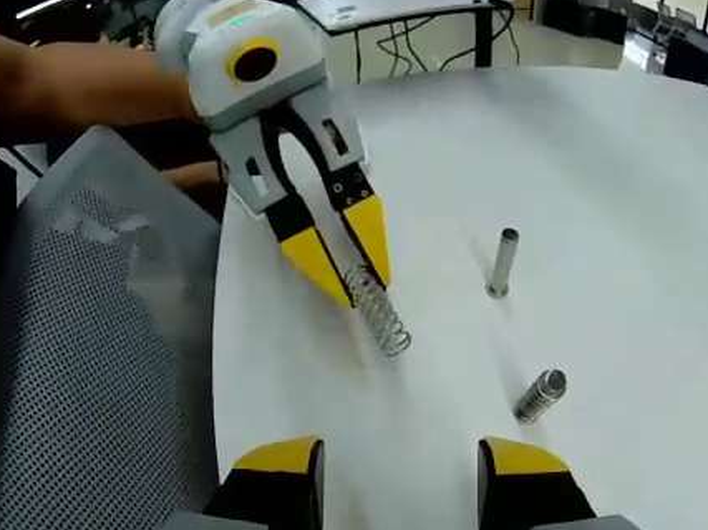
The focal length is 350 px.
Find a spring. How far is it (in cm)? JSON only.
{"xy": [372, 303], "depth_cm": 18.0}
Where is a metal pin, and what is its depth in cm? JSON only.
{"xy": [509, 239], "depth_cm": 20.0}
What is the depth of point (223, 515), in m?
0.062
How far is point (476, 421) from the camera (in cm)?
19.5
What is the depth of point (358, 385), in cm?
21.6
